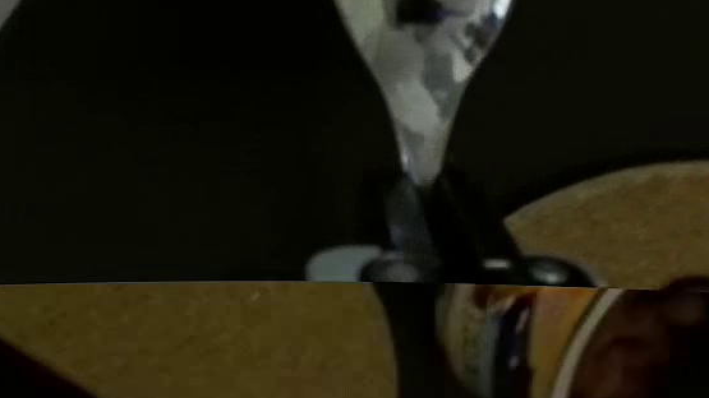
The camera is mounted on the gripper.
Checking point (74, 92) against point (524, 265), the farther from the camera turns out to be point (74, 92).
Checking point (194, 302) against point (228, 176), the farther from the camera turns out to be point (228, 176).
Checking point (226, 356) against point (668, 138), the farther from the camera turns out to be point (668, 138).
